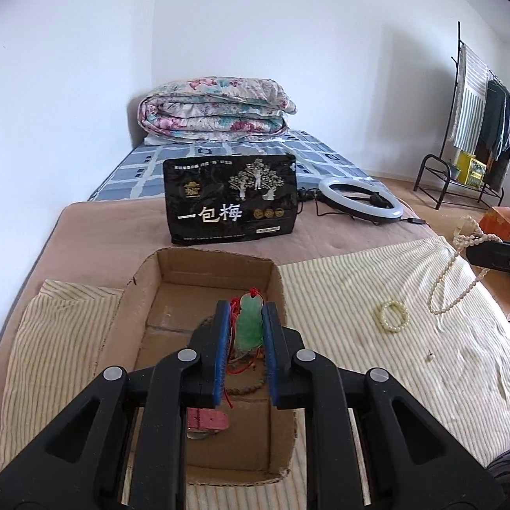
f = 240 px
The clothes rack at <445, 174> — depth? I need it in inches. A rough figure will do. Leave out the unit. 57
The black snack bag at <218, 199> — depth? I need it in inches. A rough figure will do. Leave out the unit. 16
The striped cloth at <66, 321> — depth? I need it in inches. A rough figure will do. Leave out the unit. 10
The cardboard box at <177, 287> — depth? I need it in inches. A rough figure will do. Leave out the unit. 13
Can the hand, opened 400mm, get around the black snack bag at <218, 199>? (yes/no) yes
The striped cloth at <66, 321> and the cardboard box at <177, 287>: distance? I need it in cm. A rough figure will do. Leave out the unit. 18
